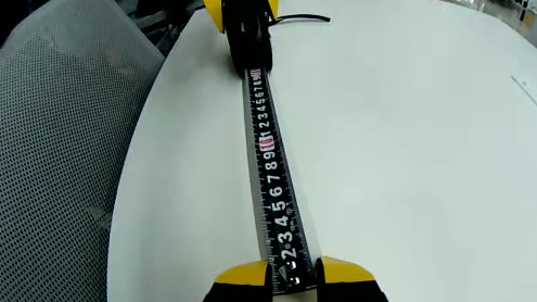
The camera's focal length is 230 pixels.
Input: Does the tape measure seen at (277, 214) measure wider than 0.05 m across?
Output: no
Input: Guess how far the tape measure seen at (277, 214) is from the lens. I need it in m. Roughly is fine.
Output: The depth is 0.13 m.
